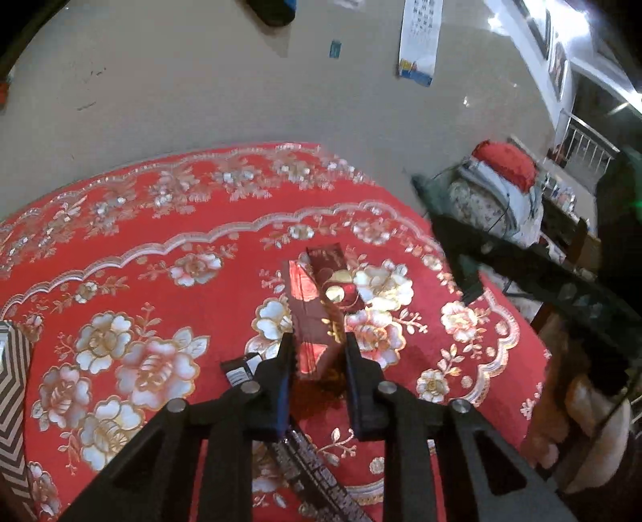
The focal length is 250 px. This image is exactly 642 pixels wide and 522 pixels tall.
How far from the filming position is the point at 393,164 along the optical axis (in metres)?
0.771

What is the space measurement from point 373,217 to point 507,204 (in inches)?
36.01

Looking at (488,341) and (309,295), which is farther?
(488,341)

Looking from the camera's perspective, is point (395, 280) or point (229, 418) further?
point (395, 280)

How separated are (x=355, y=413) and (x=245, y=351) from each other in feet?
0.348

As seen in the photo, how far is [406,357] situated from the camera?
17.5cm

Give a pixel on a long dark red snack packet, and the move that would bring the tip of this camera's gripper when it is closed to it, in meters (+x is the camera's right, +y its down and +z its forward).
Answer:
(321, 305), offset (0.002, -0.022, -0.023)

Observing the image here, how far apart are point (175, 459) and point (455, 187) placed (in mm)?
1259

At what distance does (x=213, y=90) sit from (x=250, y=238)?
39.1 centimetres

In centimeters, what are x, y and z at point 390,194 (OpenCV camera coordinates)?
(12.5, -13.9, 39.0)

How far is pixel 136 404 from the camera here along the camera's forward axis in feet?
0.361

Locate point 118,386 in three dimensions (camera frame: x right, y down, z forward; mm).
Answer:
(-134, 74, 113)

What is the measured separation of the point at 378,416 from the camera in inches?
2.71

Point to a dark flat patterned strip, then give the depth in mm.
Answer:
(317, 474), 101 mm

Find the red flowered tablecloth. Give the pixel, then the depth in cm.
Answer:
(161,281), 18.4 cm

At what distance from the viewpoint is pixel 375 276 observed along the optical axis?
9.26 inches

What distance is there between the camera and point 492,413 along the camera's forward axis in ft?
0.465

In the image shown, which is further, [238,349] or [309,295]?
[238,349]

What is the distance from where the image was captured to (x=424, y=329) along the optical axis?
0.197 m

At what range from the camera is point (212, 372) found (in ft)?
0.464
